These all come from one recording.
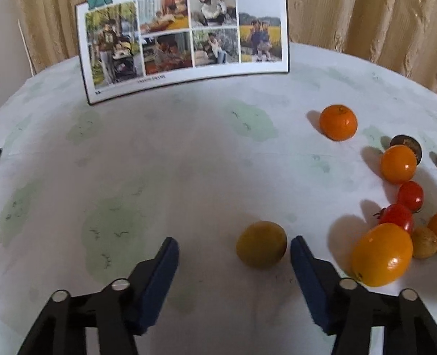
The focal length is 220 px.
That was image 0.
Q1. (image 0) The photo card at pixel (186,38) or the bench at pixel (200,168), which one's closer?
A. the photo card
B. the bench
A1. B.

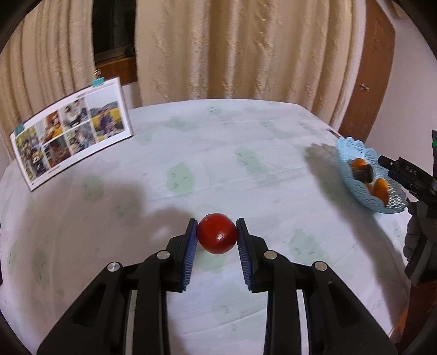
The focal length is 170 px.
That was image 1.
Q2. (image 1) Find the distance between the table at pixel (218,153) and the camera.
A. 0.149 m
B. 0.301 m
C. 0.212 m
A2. B.

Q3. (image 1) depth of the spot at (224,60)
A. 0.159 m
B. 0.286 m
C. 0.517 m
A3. C.

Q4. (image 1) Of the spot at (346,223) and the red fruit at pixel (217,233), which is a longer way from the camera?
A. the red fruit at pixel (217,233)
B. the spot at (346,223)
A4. B.

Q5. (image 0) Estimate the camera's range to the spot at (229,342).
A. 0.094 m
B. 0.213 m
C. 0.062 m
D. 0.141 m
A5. A.

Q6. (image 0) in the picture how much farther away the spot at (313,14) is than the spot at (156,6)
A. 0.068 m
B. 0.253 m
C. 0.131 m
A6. B.

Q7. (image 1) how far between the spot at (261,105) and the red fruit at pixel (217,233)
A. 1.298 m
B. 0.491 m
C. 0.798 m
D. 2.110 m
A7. B.

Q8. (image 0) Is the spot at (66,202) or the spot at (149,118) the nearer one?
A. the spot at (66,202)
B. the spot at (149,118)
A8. A.

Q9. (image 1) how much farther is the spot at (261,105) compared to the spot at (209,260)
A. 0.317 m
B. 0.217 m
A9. A.

